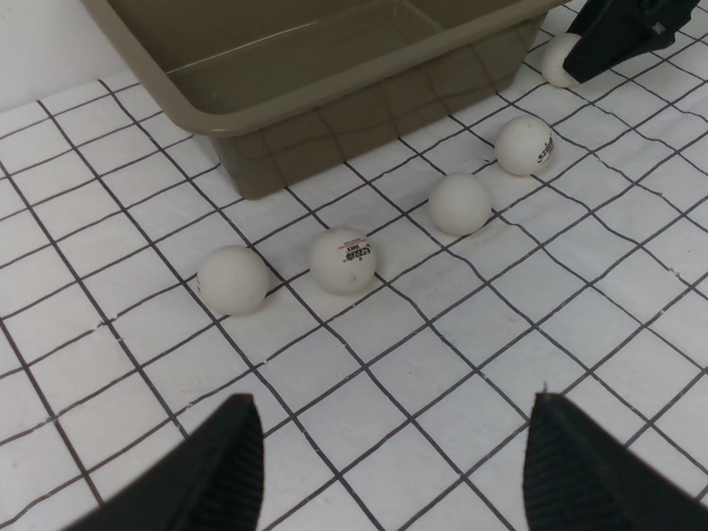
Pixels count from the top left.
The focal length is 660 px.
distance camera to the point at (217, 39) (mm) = 534
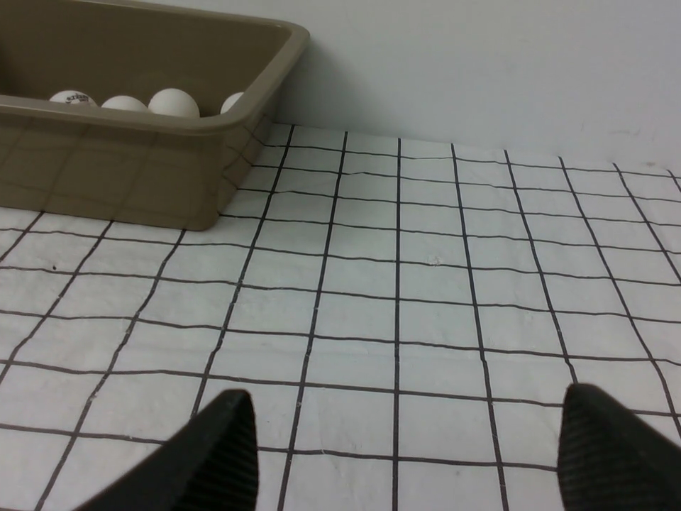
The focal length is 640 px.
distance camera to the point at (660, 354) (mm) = 358
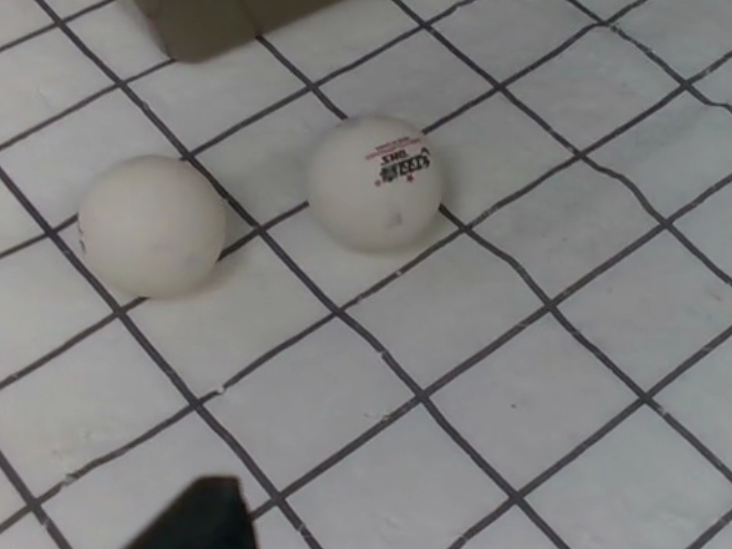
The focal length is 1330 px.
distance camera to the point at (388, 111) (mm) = 429
